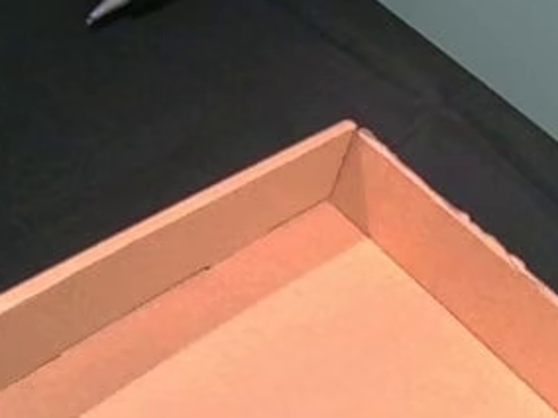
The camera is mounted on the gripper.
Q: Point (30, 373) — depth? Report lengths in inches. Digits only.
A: 9.4
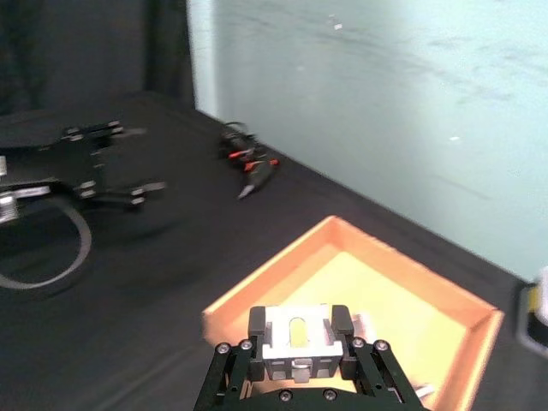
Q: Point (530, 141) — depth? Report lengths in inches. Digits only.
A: 22.8
